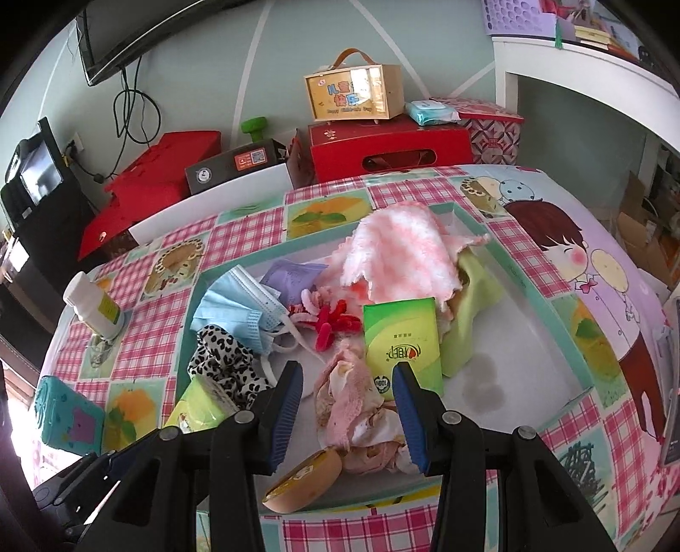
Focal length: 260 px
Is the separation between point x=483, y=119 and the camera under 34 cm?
no
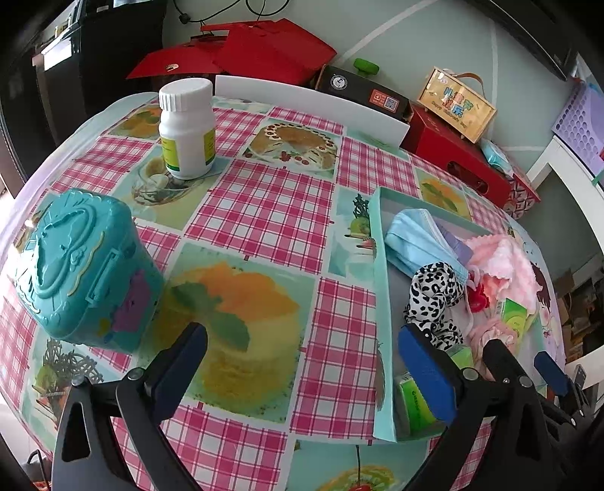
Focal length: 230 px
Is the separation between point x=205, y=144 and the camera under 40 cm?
yes
